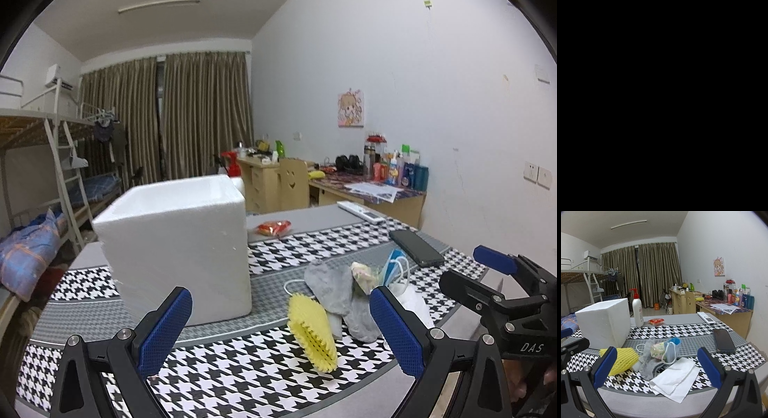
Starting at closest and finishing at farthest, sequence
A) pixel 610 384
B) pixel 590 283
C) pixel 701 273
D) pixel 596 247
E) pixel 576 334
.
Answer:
pixel 610 384 → pixel 576 334 → pixel 590 283 → pixel 701 273 → pixel 596 247

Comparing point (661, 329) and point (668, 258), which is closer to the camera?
point (661, 329)

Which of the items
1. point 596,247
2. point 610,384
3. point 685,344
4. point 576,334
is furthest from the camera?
point 596,247

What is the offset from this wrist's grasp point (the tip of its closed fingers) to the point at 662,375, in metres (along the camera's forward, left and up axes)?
(0.064, -0.005, -0.093)

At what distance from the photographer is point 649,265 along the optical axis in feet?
11.611

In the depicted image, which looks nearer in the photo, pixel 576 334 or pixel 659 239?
pixel 576 334

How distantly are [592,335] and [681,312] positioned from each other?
187.8cm

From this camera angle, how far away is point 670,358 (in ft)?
0.727

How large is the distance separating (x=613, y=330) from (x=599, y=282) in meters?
4.231

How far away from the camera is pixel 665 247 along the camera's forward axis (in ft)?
11.002

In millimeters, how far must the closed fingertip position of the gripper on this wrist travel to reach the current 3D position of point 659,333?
299

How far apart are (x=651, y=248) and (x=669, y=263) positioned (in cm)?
99.6

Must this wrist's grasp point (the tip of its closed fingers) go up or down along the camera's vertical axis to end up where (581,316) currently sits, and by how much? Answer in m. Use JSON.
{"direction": "up", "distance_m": 0.039}

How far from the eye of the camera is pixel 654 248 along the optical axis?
3329 mm

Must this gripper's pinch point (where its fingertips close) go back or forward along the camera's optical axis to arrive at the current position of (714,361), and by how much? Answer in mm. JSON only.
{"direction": "back", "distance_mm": 50}

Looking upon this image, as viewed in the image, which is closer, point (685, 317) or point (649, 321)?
point (649, 321)

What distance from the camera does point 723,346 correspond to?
27.7 cm

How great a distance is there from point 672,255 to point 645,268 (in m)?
1.226

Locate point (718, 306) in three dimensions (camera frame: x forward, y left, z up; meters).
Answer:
(0.858, -0.534, 0.087)

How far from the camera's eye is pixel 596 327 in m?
0.267

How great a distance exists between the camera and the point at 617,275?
9.532 feet

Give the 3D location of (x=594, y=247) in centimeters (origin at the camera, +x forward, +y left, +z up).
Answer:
(256.8, 285.2, 294.6)

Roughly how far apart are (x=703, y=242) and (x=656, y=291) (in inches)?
106.29

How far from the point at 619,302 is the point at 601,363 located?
11.85 inches

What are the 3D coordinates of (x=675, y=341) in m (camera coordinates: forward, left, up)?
(0.222, -0.026, -0.064)

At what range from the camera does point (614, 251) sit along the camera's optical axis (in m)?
3.177

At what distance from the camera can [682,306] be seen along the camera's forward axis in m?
1.919
